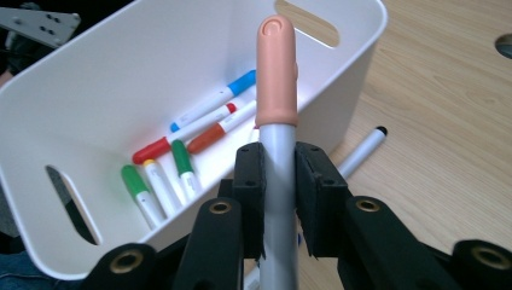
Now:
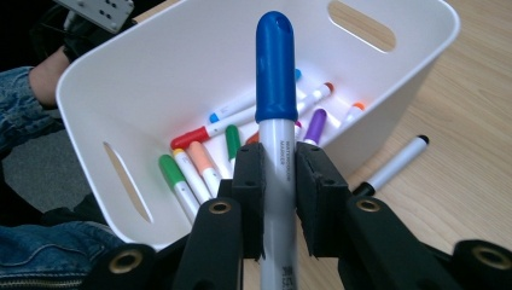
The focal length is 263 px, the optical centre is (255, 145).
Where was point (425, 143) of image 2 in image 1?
[383, 134]
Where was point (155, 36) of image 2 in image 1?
[93, 51]
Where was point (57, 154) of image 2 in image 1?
hidden
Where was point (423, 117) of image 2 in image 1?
[382, 108]
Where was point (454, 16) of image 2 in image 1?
[382, 9]
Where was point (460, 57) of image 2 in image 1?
[416, 45]
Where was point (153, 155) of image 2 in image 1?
[114, 170]
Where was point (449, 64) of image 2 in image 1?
[406, 53]
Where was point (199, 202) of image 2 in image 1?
[165, 212]
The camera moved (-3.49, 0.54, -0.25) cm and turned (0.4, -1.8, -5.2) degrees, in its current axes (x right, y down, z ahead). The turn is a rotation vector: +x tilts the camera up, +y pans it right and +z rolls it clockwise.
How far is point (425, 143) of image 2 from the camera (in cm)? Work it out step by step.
In image 1: (383, 134)
Lens distortion: small
With the camera's turn undone = (383, 134) rotated by (-0.4, 1.8, 5.2) degrees = (394, 148)
Parallax in x = 394 − 425 = -31 px
Pixels from centre = 394 − 255 = 139 px
Depth = (focal length × move right − pixels from centre × move ahead) / parallax = (263 × (-3.49) − 139 × (-0.25)) / (-31) = (-917.87 − (-34.75)) / (-31) = -883.12 / (-31) = 28.5 cm
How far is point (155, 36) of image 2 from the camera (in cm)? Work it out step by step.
In image 1: (93, 51)
Lens distortion: small
With the camera's turn undone = (93, 51) rotated by (-0.4, 1.8, 5.2) degrees = (113, 41)
Parallax in x = 113 − 155 = -42 px
Pixels from centre = 113 − 255 = -142 px
Depth = (focal length × move right − pixels from centre × move ahead) / parallax = (263 × (-3.49) − (-142) × (-0.25)) / (-42) = (-917.87 − 35.5) / (-42) = -953.37 / (-42) = 22.7 cm
